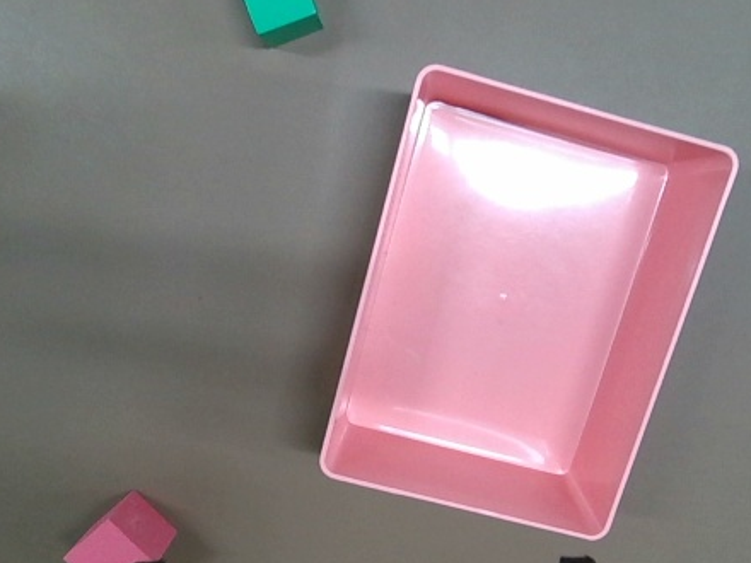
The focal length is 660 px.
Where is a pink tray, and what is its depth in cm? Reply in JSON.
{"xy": [547, 231], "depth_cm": 57.9}
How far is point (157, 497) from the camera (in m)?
0.636
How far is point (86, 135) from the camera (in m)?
0.563
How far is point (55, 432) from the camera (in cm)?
62.1
